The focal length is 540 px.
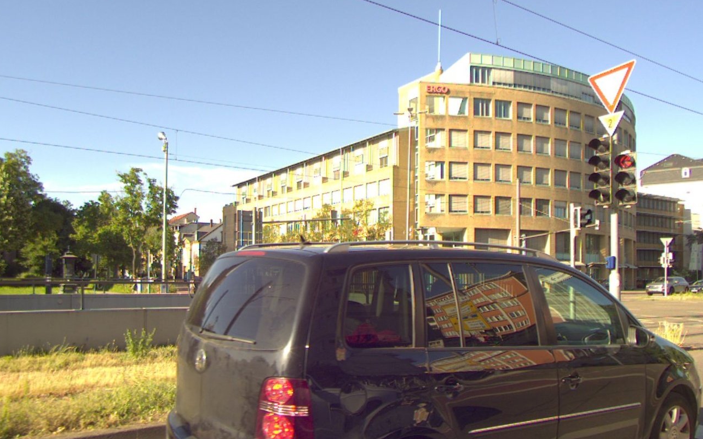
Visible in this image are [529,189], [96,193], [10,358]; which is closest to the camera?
[10,358]

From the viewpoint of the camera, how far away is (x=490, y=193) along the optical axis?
207 ft

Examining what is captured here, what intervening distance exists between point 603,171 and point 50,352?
920cm

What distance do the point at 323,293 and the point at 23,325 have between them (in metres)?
7.13

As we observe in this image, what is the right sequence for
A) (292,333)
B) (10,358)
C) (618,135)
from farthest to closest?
(618,135), (10,358), (292,333)

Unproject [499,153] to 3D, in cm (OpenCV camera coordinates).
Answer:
(1642, -706, 6411)

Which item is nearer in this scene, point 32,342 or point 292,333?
point 292,333

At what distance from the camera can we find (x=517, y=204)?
72796 mm

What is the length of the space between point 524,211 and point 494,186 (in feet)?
16.0

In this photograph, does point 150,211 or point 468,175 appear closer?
point 150,211

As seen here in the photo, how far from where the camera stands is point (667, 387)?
433 cm

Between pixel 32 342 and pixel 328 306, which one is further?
pixel 32 342

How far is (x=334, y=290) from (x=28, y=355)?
21.2 feet

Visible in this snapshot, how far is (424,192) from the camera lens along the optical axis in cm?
7149

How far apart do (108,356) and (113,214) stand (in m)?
49.1

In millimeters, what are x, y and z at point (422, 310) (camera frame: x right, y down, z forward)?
(390, 490, 3047)

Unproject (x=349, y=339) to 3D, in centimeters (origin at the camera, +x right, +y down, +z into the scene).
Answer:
(-1, 64, 300)

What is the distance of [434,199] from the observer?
61.7 meters

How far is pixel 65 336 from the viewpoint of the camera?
316 inches

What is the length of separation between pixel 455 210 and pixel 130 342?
56027mm

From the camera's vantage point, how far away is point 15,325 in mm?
7600

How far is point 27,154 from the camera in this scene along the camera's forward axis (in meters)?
56.5

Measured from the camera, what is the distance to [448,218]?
6150 cm
